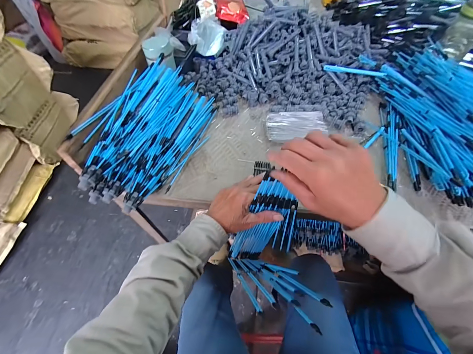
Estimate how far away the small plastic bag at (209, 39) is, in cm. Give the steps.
Endpoints: (207, 18), (207, 56)
Actual size ≈ 10.6 cm
Size in pixels = 56 - 18 = 38 px
Focal length ≈ 220 px
Distance from the camera = focal length × actual size / size in pixels = 220 × 10.6 / 38 = 61.4 cm
